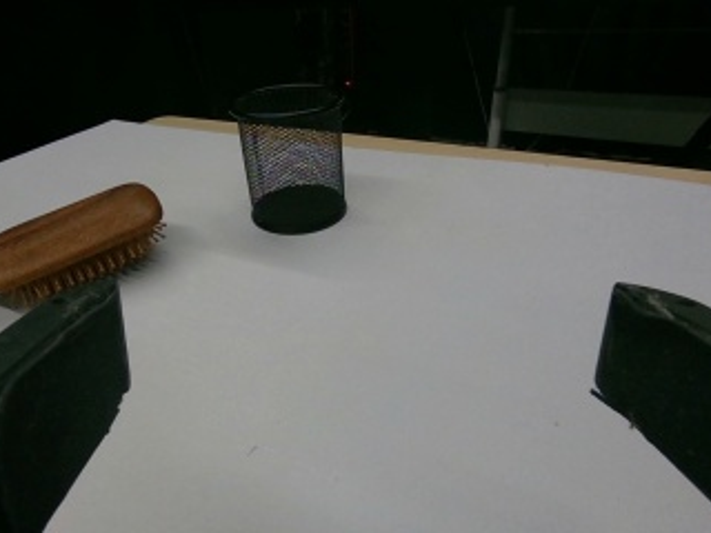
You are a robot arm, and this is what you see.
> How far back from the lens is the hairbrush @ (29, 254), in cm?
About 29.8 cm
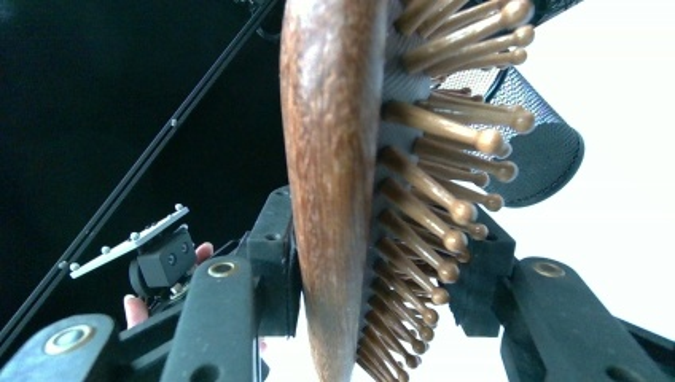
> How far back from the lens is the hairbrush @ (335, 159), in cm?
About 5.1 cm
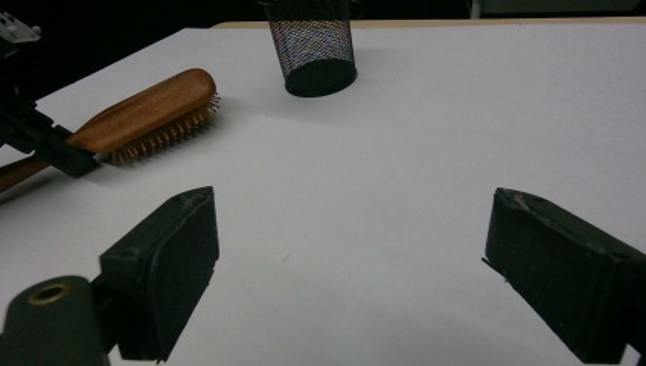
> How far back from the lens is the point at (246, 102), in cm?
About 36.9 cm
